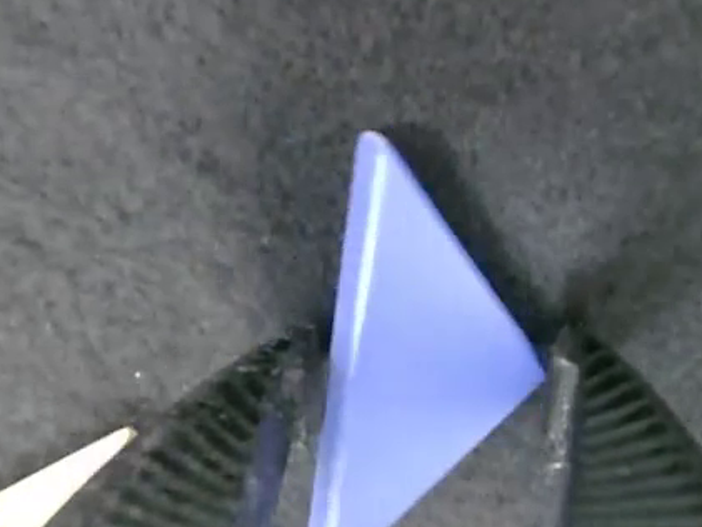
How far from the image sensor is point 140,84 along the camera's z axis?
98 millimetres

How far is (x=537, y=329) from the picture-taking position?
11.7 cm

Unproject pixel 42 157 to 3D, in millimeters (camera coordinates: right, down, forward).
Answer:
(-42, -14, 104)

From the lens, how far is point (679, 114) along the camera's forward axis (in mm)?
97

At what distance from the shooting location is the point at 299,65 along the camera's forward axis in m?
0.096

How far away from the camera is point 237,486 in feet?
0.306

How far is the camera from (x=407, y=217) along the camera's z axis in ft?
0.331

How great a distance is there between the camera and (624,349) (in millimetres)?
117

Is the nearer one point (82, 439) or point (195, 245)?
point (195, 245)

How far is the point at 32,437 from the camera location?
13.2 centimetres

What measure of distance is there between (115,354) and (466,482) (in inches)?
2.49

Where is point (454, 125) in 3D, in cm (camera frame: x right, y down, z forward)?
(1.4, -1.8, 9.9)

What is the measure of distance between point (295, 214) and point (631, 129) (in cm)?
4.6

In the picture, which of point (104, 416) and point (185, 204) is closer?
point (185, 204)

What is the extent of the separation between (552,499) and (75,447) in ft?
0.274

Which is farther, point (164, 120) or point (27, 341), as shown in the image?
point (27, 341)

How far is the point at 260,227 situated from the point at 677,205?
58 millimetres

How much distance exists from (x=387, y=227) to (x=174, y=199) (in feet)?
0.100

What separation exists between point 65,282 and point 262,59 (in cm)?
4.7

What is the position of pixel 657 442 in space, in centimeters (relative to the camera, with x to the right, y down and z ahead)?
(3.9, 2.3, 9.5)

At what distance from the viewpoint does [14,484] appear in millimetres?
139
